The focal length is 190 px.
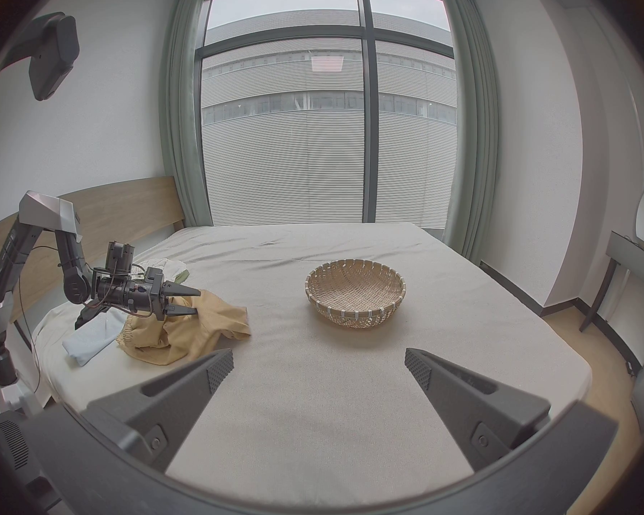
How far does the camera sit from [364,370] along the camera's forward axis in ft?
1.077

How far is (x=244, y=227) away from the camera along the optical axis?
1335 mm

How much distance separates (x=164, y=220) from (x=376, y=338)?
1621mm

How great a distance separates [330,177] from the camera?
4.634 ft

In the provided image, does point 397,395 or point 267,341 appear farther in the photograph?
point 267,341

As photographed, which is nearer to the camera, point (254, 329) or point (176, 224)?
point (254, 329)

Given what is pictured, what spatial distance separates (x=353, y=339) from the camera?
15.89 inches

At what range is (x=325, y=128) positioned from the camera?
1264mm

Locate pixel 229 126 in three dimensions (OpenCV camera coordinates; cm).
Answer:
(-75.0, -107.3, 123.2)

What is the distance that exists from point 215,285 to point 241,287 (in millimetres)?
112

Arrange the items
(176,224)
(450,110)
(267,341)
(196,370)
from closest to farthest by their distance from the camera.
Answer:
(196,370) → (267,341) → (450,110) → (176,224)

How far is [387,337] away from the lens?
400 millimetres

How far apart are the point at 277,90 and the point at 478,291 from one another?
1.784 meters

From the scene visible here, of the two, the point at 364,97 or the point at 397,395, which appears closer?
the point at 397,395

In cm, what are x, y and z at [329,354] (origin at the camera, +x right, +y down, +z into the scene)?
(1.5, 20.5, 36.9)

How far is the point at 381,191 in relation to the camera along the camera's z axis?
4.461ft

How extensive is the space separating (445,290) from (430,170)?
115.1 cm

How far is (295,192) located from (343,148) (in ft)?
1.698

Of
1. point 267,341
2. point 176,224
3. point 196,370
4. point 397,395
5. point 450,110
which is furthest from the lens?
point 176,224

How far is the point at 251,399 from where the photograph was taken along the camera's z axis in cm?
27.4

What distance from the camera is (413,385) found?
28.4cm

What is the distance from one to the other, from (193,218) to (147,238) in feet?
1.452

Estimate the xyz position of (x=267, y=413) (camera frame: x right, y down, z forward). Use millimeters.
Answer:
(-92, 265, 252)
